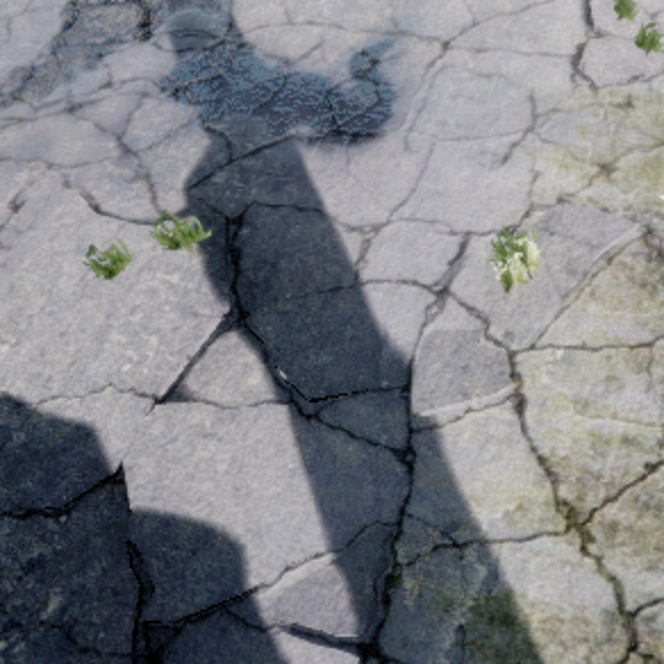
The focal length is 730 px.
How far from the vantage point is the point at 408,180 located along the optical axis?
171 inches

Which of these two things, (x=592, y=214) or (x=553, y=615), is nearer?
(x=553, y=615)

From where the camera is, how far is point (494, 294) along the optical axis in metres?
3.81

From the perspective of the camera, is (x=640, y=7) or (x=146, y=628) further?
(x=640, y=7)

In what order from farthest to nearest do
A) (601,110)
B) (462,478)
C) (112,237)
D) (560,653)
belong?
(112,237), (601,110), (462,478), (560,653)

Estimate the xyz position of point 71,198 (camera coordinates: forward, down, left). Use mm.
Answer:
(4925, -851, 1555)

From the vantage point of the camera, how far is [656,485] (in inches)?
123

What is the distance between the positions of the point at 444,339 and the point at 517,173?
3.84 feet

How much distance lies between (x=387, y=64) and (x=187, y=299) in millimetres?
2090

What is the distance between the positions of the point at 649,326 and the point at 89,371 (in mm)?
2966

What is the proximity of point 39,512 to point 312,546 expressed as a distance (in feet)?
4.61

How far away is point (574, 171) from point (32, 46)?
424cm

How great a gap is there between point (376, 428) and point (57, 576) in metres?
1.59

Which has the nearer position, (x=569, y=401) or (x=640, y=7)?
(x=569, y=401)

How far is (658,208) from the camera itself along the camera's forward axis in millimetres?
3776

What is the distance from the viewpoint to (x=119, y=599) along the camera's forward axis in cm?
359

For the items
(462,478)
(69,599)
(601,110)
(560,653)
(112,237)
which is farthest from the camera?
(112,237)

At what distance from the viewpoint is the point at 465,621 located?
3.13 meters

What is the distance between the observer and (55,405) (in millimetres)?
4228

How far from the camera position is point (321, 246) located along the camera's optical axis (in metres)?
4.29

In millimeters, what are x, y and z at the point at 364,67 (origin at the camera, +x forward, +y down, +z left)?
(4922, -1817, -251)

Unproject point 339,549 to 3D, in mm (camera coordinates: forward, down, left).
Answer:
(3436, 978, -70)

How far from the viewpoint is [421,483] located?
3.46 metres
